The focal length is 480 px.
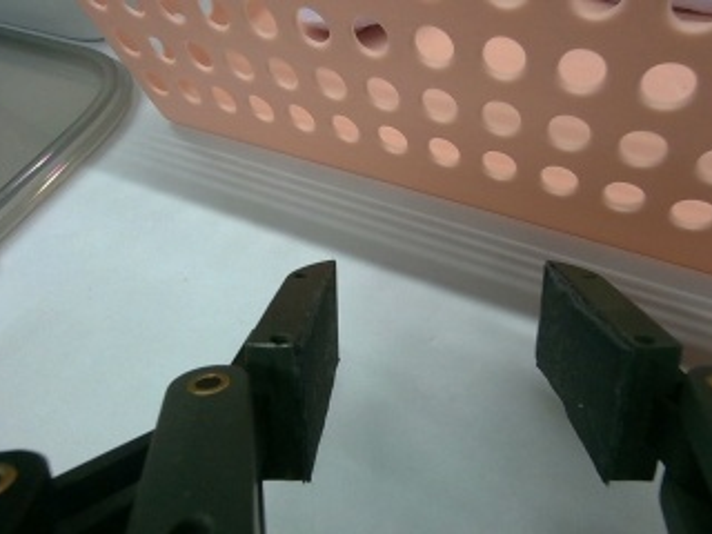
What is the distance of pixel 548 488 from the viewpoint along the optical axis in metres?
0.099

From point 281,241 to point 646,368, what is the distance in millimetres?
108

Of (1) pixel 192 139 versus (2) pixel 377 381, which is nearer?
(2) pixel 377 381

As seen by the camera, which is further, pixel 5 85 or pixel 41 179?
pixel 5 85

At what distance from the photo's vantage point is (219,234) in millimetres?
156

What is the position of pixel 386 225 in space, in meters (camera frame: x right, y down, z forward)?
(0.009, -0.012, 0.145)

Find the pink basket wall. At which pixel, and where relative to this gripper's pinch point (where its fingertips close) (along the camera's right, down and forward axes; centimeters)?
[552, 123], offset (2.3, -3.9, -1.2)

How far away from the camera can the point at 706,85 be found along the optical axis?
0.076 m

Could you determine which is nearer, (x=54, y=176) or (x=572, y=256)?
(x=572, y=256)

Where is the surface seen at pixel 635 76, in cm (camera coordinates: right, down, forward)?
(5.0, -3.4, 8.1)

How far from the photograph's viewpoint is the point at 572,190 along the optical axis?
0.112 m

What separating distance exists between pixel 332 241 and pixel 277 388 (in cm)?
7.9

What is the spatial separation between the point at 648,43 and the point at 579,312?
0.046 metres

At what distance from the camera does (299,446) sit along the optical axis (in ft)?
0.242

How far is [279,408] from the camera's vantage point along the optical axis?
7.3 centimetres

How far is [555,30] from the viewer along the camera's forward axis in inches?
3.23

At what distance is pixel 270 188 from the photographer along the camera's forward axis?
0.535ft

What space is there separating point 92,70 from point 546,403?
22.5 centimetres
